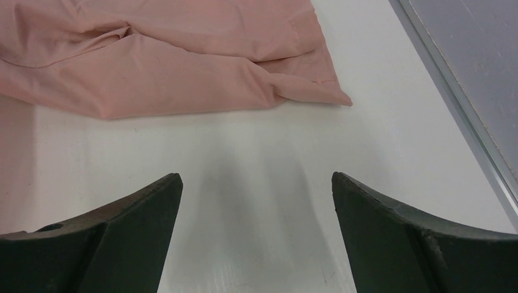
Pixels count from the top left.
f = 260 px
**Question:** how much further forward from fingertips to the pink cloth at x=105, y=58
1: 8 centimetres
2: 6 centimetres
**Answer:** 1: 8 centimetres

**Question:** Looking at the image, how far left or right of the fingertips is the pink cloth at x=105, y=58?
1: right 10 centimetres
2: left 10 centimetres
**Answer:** 2: left 10 centimetres

